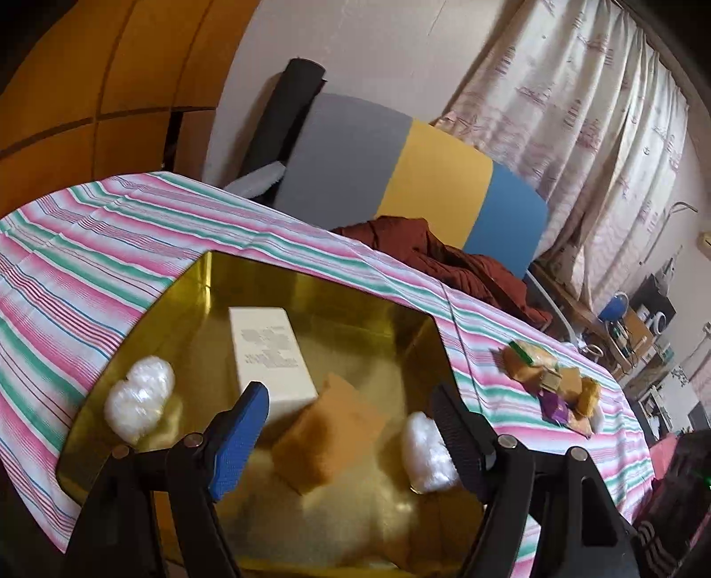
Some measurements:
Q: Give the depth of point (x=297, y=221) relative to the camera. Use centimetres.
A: Its depth is about 51 cm.
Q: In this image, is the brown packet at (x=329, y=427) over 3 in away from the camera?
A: yes
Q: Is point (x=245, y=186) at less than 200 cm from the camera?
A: yes
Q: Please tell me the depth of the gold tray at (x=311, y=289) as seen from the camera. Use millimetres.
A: 298 mm, roughly.
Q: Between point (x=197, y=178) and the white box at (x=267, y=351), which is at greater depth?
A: The farther one is point (x=197, y=178).
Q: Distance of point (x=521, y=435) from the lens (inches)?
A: The depth is 11 in.
